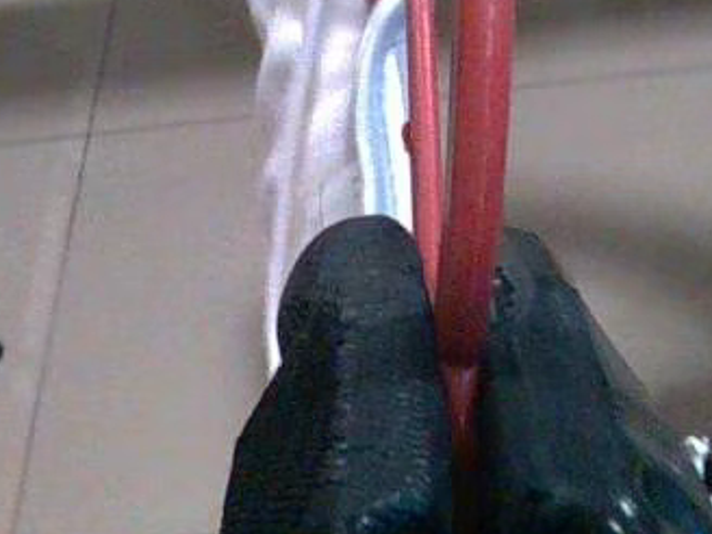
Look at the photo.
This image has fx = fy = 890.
[request] Next, the distance between the spot at column 387, row 189 and the spot at column 87, row 111. [inches]
[reply] 43.9 in
[request] At what distance from the camera does the spot at column 24, row 498 appear in inches?
[reply] 36.8 in
[request] Which lies at the greater depth: the spot at column 87, row 111 or the spot at column 27, row 476?
[reply] the spot at column 87, row 111
[request] 6.2 in — is the spot at column 326, row 257 closer than that to the camera? Write 1 for yes and 0 for no.
[reply] 1
[request] What distance is the spot at column 387, row 189 from the camera at in inches?
[reply] 5.3 in
[request] distance the spot at column 326, row 257 and the spot at column 27, row 476
[inches]
[reply] 37.8 in
